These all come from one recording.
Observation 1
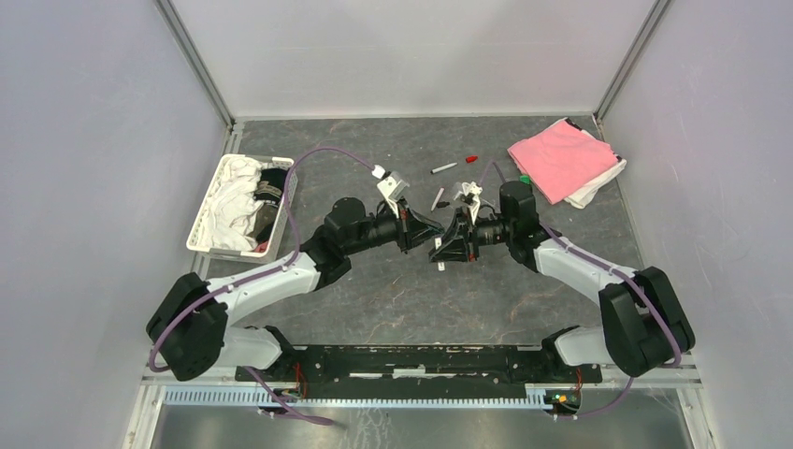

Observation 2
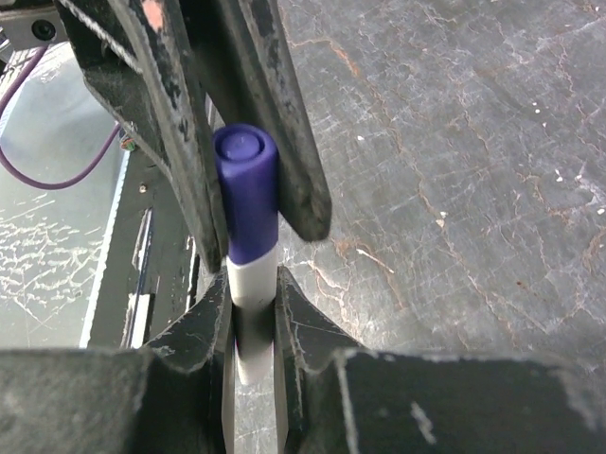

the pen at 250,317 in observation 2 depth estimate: 10.4 cm.
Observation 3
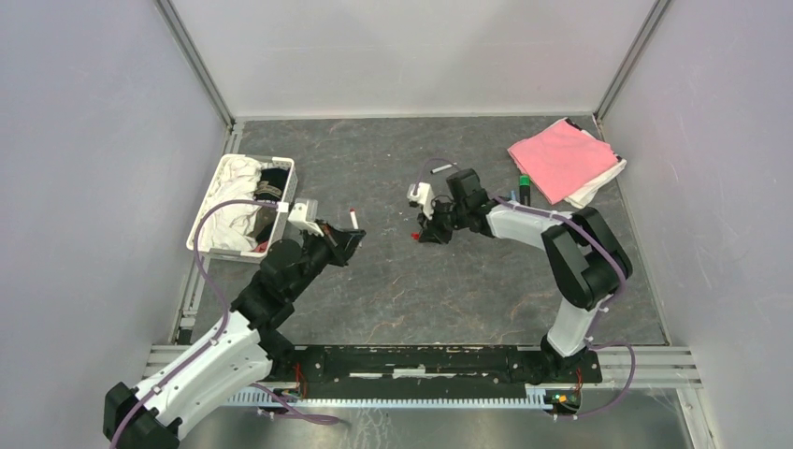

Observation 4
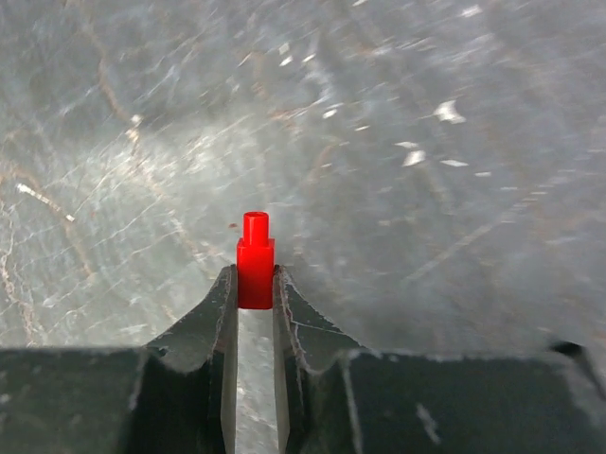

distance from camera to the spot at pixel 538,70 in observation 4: 18.9 cm.
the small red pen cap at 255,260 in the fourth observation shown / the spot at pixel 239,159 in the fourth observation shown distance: 6.3 cm.
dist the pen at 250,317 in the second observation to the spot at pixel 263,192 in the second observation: 4.3 cm.
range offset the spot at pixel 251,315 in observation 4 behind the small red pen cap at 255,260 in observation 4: 4.3 cm.
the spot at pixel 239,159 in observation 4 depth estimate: 18.5 cm.
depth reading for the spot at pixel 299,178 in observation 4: 18.6 cm.
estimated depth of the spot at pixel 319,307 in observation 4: 18.4 cm.
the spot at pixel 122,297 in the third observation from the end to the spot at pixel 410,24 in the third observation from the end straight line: 39.0 cm.
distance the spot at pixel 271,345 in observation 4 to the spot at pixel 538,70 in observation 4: 16.9 cm.
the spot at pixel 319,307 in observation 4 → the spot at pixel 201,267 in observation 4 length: 5.7 cm.
